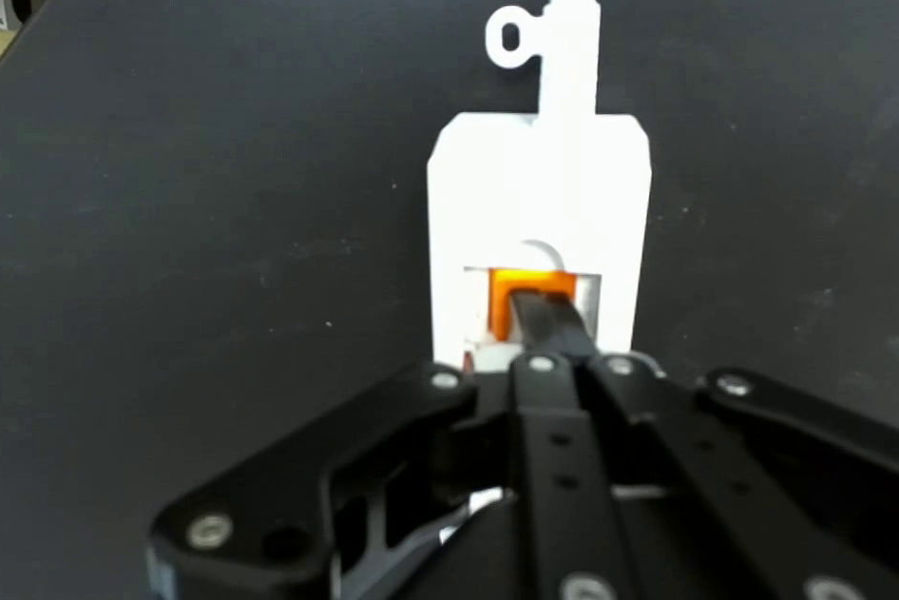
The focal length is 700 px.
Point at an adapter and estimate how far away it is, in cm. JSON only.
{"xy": [537, 186], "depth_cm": 15.8}
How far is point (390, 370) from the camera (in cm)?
23.8
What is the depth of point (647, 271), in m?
0.203
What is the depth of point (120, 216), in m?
0.232
